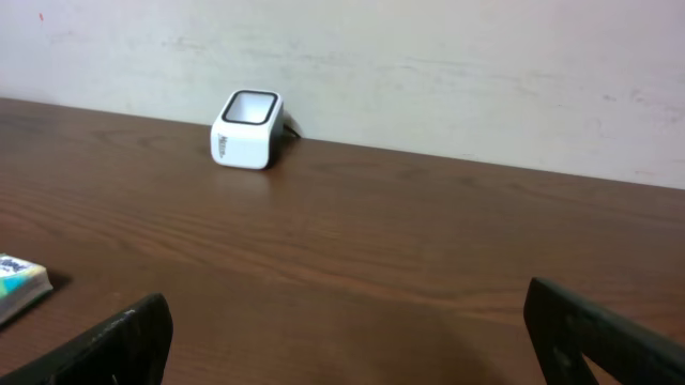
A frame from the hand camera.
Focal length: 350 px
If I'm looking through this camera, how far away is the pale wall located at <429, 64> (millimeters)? 530 millimeters
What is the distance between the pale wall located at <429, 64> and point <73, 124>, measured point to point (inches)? 24.9 inches
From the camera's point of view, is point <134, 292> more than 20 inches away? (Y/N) N
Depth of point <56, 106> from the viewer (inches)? 27.2 inches
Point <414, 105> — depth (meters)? 0.563 meters
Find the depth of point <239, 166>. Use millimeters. 514 millimeters
